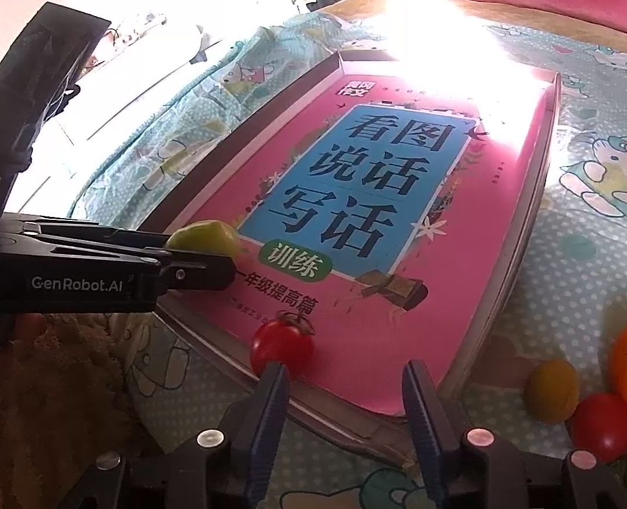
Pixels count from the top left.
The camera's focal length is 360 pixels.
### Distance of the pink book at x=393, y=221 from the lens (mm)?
Roughly 196 mm from the viewpoint.

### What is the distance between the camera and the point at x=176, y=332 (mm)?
That's 170 mm.

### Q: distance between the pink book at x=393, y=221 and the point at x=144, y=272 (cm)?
About 13.5 cm.

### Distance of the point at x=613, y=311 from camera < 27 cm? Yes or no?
Yes

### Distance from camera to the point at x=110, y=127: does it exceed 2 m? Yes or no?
No

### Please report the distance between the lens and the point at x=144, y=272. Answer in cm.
Roughly 11.3 cm.

